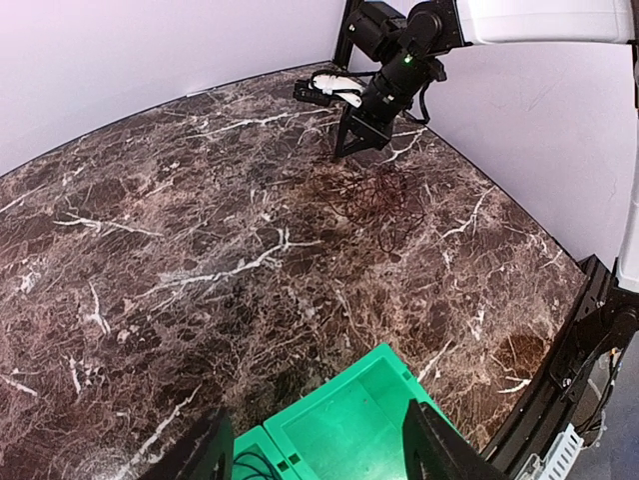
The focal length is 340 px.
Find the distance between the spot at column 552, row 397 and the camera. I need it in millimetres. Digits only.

329

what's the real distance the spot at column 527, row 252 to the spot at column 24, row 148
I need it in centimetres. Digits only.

85.1

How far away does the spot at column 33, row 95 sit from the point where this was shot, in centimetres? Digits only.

38.4

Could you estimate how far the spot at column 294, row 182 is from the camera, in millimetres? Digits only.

473

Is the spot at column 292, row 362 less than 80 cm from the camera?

yes

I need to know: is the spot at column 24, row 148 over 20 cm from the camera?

yes

